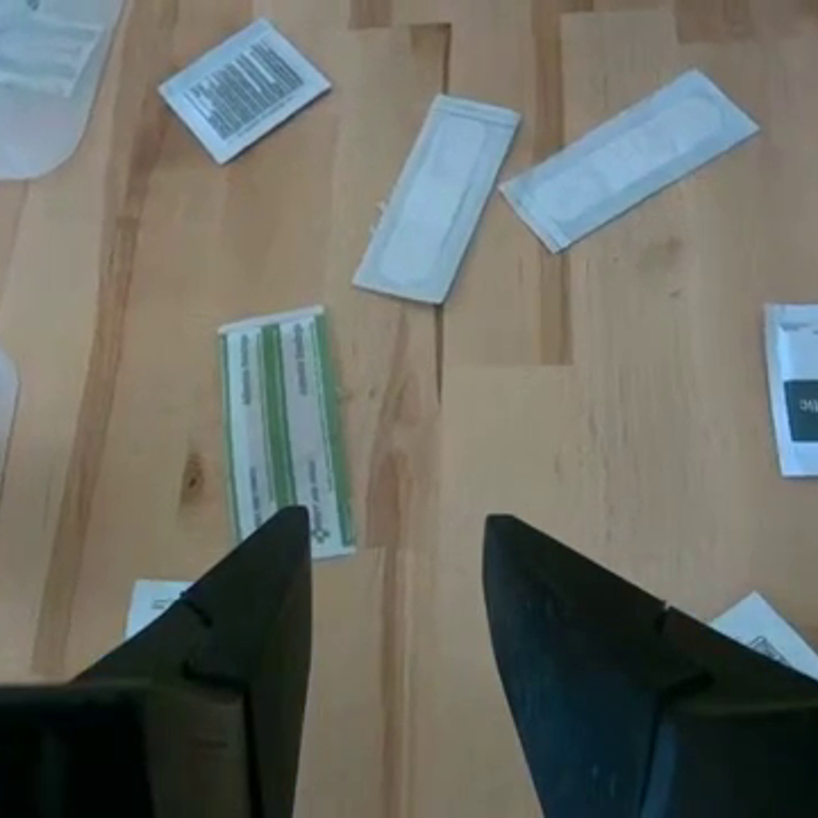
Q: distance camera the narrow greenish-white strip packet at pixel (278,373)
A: 261mm
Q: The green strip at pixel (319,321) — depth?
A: 265mm
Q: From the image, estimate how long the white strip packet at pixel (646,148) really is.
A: 89mm
